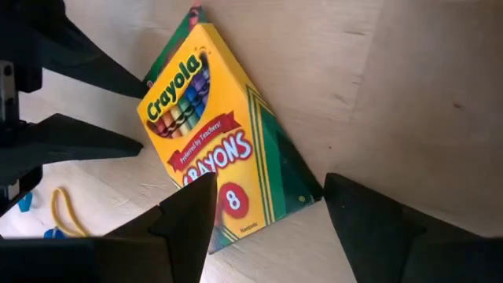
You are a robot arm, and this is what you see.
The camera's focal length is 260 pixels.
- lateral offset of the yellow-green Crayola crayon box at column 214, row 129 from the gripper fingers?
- 2.8 cm to the left
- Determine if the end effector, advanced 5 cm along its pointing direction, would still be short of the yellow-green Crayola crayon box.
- No
